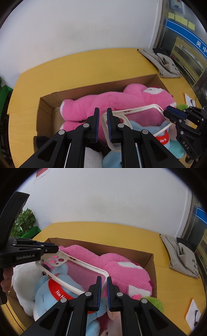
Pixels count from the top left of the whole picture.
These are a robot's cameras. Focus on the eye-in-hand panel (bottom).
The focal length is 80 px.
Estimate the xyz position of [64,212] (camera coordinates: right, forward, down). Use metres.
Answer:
(-0.370, 0.599, -0.424)

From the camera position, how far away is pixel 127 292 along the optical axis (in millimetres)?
122

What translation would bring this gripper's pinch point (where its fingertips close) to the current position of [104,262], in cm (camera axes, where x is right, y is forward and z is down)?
(0.1, 5.9, -2.4)

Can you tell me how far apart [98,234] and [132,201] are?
0.361 meters

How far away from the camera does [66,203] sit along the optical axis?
0.535 meters

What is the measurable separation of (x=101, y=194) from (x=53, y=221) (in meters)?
0.594

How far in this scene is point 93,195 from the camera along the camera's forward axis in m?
0.465

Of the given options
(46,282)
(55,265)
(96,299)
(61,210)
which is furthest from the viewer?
(61,210)

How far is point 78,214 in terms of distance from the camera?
1.978 ft

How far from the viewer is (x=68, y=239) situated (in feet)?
0.925

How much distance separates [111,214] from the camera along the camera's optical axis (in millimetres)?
558

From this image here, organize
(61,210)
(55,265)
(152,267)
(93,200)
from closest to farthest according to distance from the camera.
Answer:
1. (55,265)
2. (152,267)
3. (93,200)
4. (61,210)

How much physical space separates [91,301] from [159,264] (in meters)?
0.364

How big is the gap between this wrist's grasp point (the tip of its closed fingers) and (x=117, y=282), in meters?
0.026

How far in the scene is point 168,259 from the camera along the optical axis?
1.088ft

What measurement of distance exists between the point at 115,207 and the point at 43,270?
0.598 meters

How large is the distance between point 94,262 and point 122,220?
520 millimetres

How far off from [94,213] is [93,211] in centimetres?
2.2

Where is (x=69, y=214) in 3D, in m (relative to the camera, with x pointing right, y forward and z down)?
(-0.321, 0.613, -0.396)

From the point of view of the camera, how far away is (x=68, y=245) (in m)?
0.301

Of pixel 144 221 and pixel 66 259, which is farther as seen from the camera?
pixel 144 221

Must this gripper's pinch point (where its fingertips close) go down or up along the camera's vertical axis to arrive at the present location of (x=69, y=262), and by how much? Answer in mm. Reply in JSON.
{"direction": "up", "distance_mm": 26}

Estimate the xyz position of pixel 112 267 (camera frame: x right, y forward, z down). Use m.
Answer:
(0.019, 0.168, 0.022)

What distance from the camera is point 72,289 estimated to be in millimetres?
100

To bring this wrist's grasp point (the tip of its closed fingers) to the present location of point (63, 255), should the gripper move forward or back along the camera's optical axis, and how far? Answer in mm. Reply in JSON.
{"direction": "forward", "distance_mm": 37}

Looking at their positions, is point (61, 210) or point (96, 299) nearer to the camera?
point (96, 299)
